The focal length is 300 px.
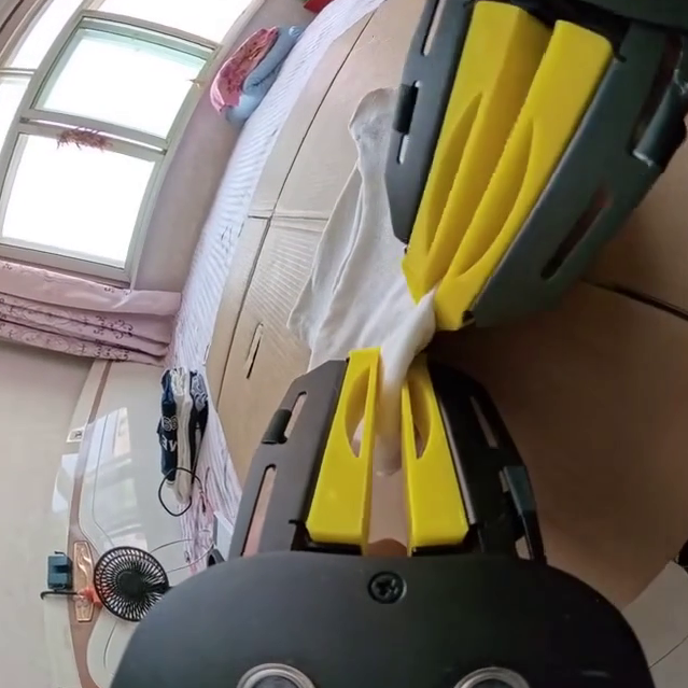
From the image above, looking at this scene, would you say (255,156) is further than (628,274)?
Yes

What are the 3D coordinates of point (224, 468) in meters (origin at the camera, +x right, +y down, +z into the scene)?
(-0.364, 0.367, 0.830)

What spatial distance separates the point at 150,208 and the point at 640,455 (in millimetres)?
3198

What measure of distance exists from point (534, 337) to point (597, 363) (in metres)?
0.053

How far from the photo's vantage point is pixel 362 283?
0.355 m

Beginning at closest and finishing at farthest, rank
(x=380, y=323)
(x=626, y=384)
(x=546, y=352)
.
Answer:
1. (x=626, y=384)
2. (x=546, y=352)
3. (x=380, y=323)

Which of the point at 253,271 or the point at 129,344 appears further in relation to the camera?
the point at 129,344

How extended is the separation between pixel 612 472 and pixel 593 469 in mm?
14

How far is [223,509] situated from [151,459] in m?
1.083

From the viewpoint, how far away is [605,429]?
15.2 centimetres

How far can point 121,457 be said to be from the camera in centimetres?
145.5

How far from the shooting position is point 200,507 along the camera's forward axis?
40.08 inches

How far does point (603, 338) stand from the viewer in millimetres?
163

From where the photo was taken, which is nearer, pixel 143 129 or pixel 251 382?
pixel 251 382

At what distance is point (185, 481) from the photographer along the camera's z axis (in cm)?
112.1

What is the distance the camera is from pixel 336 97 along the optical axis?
639 millimetres

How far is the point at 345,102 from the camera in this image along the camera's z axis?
1.918 ft

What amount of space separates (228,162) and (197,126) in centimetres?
51.1

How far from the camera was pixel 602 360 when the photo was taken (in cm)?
16.1

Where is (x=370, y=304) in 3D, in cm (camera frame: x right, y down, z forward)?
(3.0, -4.5, 33.9)

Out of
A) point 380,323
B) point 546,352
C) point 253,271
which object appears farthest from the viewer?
point 253,271

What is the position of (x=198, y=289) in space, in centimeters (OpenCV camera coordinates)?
(-93.9, -35.4, 183.2)

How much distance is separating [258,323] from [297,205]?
0.288 m
